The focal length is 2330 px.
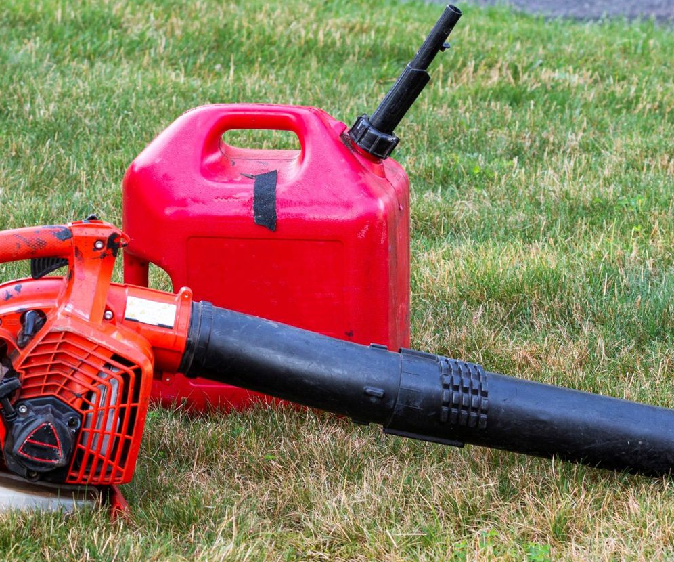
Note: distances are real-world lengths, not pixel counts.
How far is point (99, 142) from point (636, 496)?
15.5ft

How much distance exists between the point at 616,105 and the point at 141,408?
6.44 m

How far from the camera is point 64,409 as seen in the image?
4.88 meters

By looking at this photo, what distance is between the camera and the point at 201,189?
582 cm

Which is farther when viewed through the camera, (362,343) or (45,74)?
(45,74)

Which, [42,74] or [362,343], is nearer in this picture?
[362,343]

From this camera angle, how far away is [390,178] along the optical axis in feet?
20.4

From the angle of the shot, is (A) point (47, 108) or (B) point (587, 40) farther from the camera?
(B) point (587, 40)

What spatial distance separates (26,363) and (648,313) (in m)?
2.83

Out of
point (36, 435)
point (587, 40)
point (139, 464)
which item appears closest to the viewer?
point (36, 435)

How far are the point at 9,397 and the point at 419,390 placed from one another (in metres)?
0.95

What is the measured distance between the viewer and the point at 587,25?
44.7 ft

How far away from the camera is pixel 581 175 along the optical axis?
943 centimetres

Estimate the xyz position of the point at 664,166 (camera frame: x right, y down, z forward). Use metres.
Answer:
(1.36, -0.47, 9.67)

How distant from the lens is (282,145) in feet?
32.9

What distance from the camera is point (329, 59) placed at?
11840 mm

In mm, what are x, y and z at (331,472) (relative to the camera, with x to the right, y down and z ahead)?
(-14, 471, 5729)

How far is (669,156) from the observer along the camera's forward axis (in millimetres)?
9844

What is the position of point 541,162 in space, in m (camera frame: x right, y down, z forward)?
(0.86, -0.50, 9.78)

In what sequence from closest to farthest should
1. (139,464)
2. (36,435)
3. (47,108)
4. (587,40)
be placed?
(36,435), (139,464), (47,108), (587,40)

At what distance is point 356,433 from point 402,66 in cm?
587

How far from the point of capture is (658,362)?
22.3 ft

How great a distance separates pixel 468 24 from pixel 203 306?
793 centimetres
